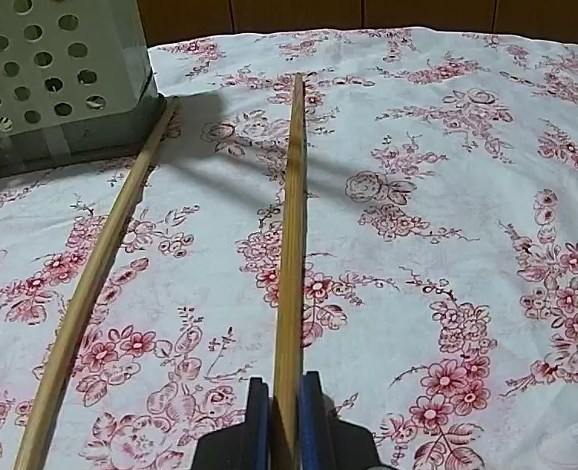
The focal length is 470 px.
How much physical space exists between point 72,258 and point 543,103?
265 millimetres

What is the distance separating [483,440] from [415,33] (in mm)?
289

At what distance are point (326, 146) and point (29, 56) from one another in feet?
0.48

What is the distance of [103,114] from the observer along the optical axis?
21.0 cm

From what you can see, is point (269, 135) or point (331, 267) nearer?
point (331, 267)

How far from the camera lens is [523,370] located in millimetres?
128

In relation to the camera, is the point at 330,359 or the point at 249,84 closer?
the point at 330,359

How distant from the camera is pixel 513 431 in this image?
0.375 feet

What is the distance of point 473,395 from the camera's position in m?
0.12

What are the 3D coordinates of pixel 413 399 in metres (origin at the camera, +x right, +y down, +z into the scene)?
(0.036, 0.046, 0.126)

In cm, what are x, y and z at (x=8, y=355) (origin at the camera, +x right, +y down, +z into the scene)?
(-10.1, 4.1, 14.4)

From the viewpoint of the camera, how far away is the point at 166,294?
0.524 feet

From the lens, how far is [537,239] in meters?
0.17

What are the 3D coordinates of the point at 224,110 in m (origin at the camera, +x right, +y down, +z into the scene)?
(-0.034, -0.068, 0.247)

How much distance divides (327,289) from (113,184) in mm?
116

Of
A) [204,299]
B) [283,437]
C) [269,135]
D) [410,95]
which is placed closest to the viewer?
[283,437]

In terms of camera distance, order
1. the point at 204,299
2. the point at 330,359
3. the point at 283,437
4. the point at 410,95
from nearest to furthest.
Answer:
the point at 283,437, the point at 330,359, the point at 204,299, the point at 410,95

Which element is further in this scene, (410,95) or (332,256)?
(410,95)

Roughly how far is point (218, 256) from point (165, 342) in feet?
0.13

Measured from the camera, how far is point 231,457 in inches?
3.21

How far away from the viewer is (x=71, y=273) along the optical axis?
170 millimetres

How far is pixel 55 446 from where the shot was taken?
11.9cm

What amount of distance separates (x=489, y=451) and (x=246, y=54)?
271mm
